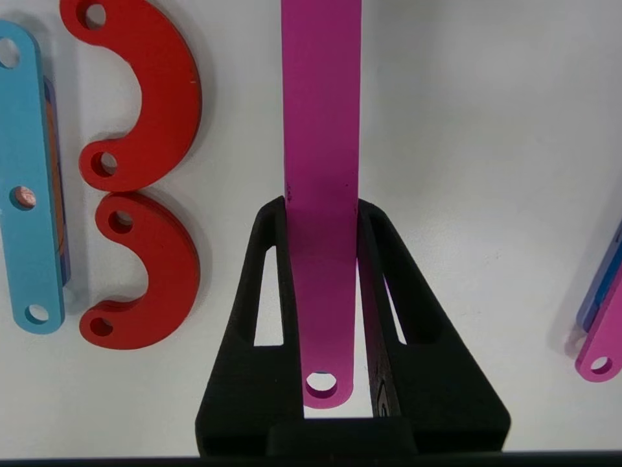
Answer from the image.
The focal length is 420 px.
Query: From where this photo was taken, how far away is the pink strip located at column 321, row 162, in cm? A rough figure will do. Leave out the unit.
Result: 11
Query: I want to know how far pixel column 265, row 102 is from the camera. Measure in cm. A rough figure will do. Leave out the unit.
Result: 15
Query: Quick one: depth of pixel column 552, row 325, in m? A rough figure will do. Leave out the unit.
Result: 0.20
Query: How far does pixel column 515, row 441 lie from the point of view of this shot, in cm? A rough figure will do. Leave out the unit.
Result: 22
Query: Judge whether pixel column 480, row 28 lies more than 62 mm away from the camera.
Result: Yes
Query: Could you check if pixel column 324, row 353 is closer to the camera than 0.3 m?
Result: Yes
